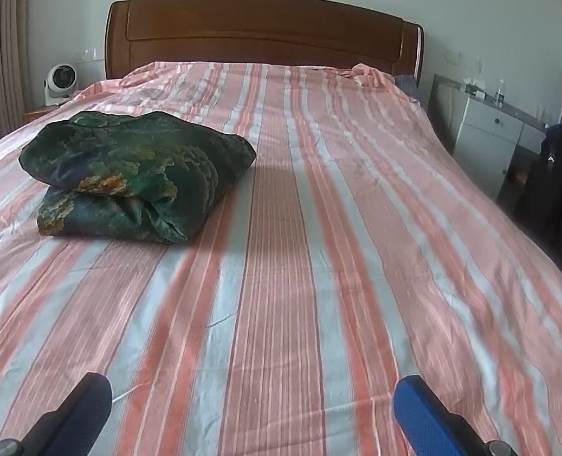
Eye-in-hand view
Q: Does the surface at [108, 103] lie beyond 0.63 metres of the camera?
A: yes
